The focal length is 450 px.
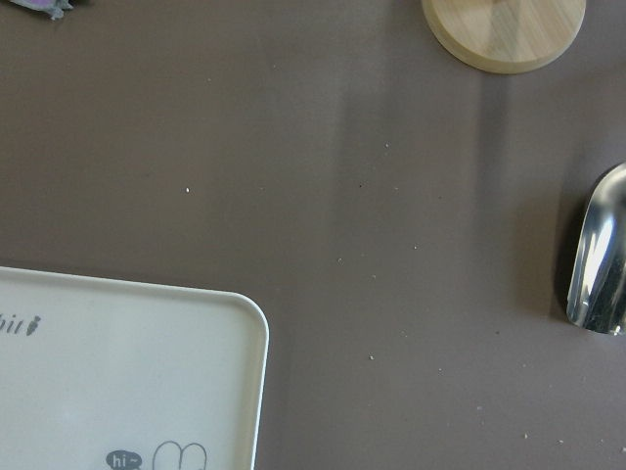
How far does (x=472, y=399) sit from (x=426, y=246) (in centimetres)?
13.0

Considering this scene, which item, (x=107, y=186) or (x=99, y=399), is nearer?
(x=99, y=399)

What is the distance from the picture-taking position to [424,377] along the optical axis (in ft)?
1.210

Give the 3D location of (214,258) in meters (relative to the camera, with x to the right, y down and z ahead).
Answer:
(-0.084, 0.021, 0.381)

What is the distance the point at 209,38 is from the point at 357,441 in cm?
36.9

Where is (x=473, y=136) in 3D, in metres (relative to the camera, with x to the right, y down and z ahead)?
(0.141, -0.085, 0.398)

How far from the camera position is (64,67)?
40.4cm

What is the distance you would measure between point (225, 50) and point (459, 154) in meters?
0.228

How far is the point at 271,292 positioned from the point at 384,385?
0.392 feet

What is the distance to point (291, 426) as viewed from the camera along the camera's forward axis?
362 millimetres

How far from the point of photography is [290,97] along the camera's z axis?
0.402m

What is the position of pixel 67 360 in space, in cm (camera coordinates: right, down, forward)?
(-20.0, 10.3, 36.6)

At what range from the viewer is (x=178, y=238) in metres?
0.383

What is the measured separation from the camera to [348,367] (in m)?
0.369

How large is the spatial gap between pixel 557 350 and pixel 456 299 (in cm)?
9.2

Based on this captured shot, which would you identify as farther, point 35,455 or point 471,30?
point 471,30

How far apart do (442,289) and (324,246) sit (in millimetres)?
105

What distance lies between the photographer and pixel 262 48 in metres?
0.409

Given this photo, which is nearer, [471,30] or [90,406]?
[90,406]

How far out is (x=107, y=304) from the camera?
1.222 feet

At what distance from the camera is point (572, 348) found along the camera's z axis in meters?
0.373
